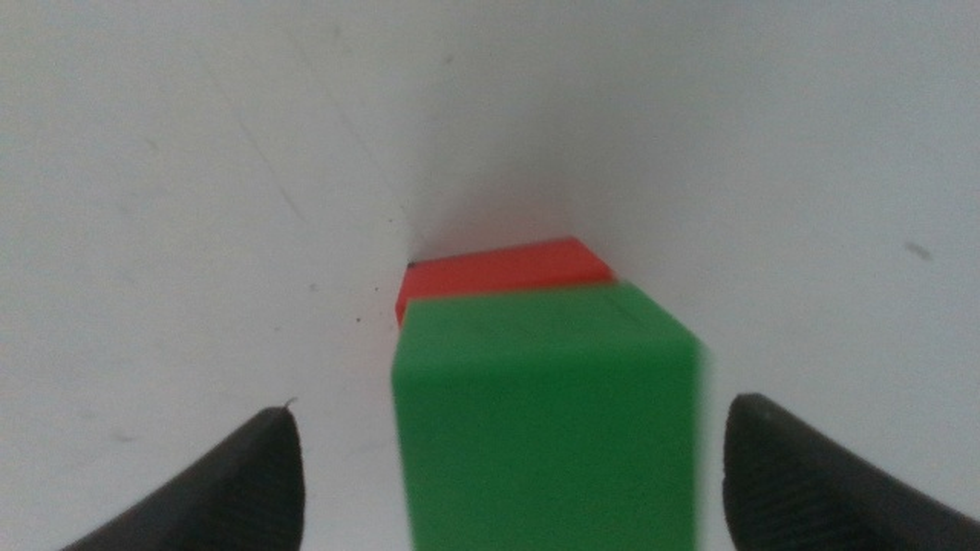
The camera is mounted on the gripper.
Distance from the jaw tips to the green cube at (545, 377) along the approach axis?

0.6 cm

